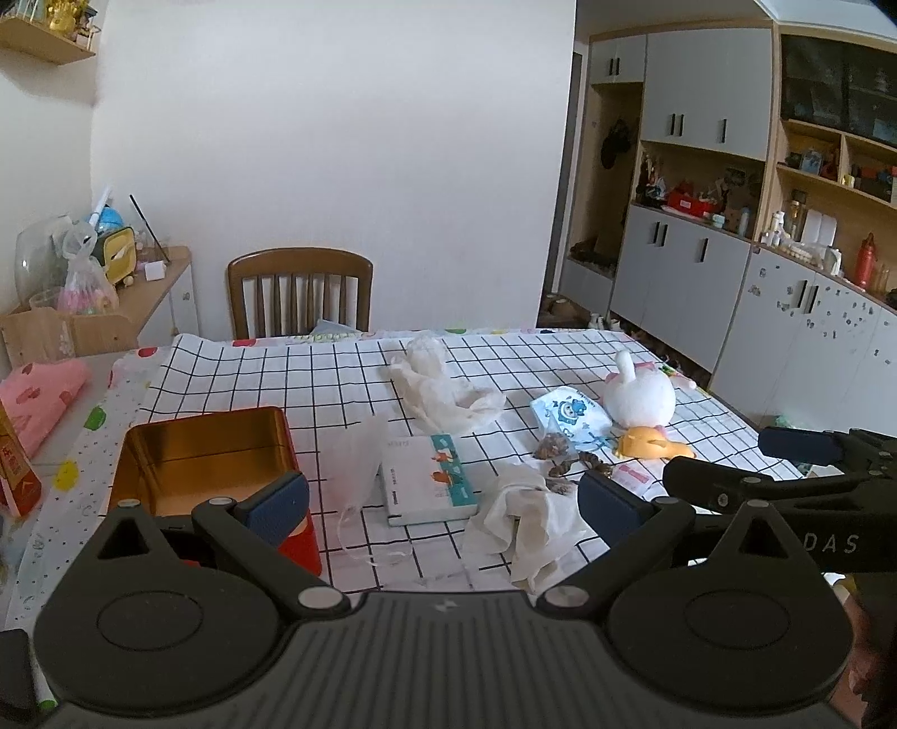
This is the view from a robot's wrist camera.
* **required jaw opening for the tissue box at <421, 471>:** 3.3 inches
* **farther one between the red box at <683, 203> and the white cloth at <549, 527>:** the red box
